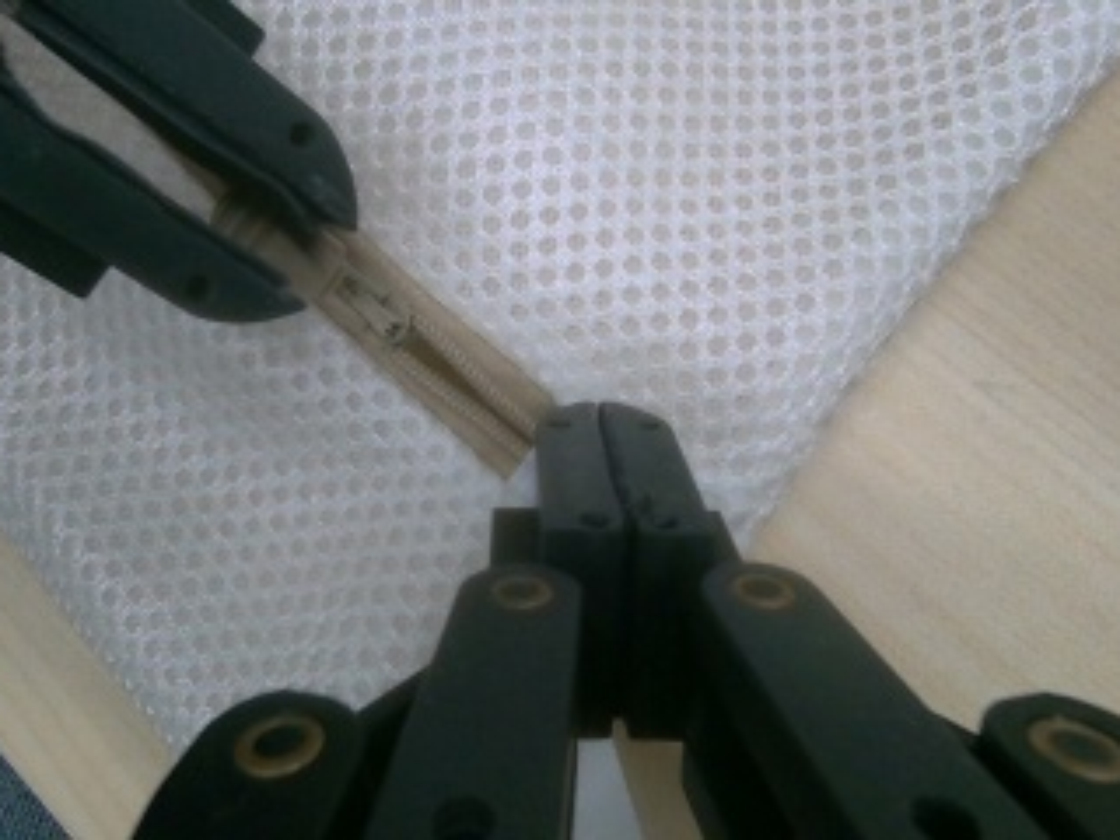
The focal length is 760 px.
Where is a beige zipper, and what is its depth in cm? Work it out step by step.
Location: (470, 383)
Opposite edges: (360, 344), (415, 280)
Apparent span = √((415 − 360)² + (344 − 280)²) = 84 px
Physical span ≈ 1.3 cm
Depth = focal length × physical span ÷ apparent span = 760 × 1.3 ÷ 84 = 11.8 cm
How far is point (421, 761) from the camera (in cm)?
4.5
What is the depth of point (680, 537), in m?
0.066
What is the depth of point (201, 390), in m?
0.122
